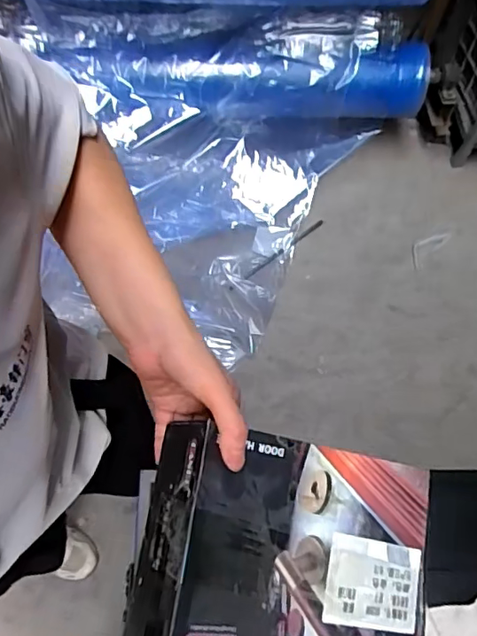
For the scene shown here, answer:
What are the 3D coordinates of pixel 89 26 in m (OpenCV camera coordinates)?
(-0.417, -0.815, 1.429)

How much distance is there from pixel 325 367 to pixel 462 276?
21.25 inches

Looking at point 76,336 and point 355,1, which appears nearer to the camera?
point 76,336

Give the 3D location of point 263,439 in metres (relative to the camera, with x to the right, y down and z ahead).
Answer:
(0.018, 0.087, 0.384)

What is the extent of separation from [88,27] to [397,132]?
114.2 centimetres

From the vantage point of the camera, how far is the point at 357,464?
16.64 inches

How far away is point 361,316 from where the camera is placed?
1.633 m

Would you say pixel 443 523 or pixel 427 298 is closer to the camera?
pixel 443 523

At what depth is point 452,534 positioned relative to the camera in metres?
0.544

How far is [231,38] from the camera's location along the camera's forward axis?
1532mm

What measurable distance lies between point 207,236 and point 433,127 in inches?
36.91

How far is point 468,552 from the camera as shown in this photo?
535 millimetres

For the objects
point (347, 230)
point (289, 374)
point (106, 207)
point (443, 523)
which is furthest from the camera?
point (347, 230)

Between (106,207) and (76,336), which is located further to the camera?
(76,336)

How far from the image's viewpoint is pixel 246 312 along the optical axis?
5.242 ft

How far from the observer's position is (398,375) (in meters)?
1.583

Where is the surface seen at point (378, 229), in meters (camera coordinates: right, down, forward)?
(0.465, -0.296, 1.768)

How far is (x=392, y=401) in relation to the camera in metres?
1.547

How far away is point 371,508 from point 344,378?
1164 mm

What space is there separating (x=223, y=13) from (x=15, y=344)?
55.39 inches

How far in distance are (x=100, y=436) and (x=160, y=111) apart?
124.1cm

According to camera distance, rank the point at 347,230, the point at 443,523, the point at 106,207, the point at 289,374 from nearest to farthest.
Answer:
the point at 106,207
the point at 443,523
the point at 289,374
the point at 347,230

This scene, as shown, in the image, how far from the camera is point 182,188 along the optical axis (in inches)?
66.77
